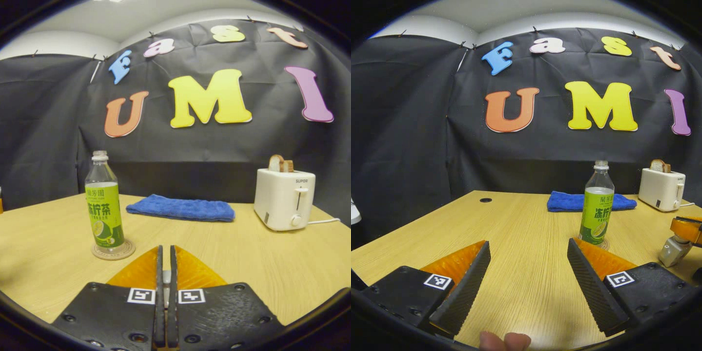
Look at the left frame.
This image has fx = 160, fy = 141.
Checking: how far is the round coaster at 114,256 from my camera right now? Answer in millimeters. Digits only.
234

How far from the camera would you say the folded blue cloth at 181,208 is? Answer in millimeters. Digits only.
483

Can you tell how far the white toaster at 285,199 is from the camera? Answer in millimeters. Digits only.
292

how far away is the spot at pixel 274,268 from the camera in this shot
Answer in millimeters. Digits only.
174

How distant is the round coaster at 114,256 from the folded blue cloth at 181,208? Answer in millimeters. Digits only.
286

Distance of the spot at pixel 72,83 from the lens? Answer in millimeters. Digits only.
829

Given 300 mm, is the spot at pixel 233,95 nearer the camera than that?
no

